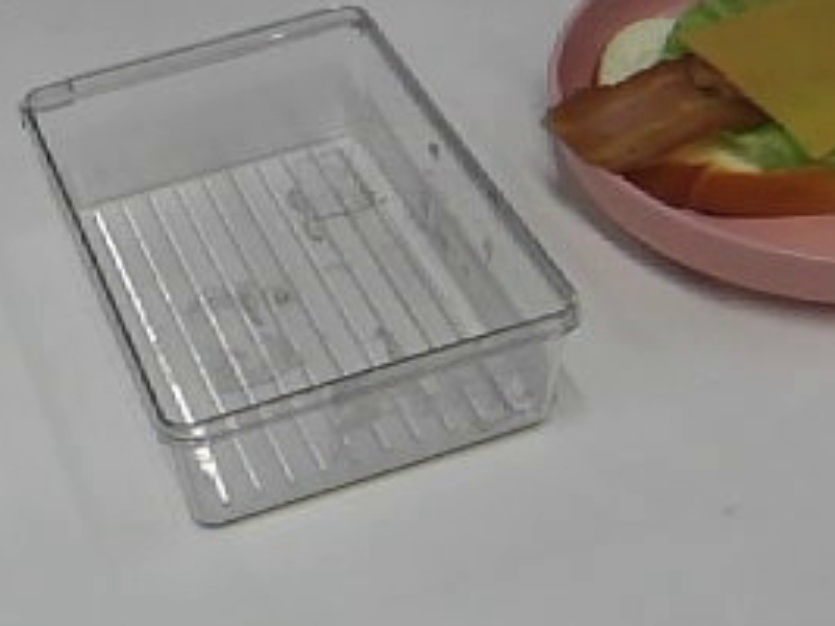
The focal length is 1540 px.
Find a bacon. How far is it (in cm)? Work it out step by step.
Location: (630, 123)
Edges: (567, 144), (728, 84)
Span in pixels = √((728 − 567)² + (144 − 84)²) = 172 px
Physical span ≈ 5.9 cm
Distance = focal length × physical span / span in pixels = 1540 × 5.9 / 172 = 52.8 cm
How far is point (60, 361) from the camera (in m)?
0.531
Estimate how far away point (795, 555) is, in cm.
45.2
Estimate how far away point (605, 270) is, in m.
0.542
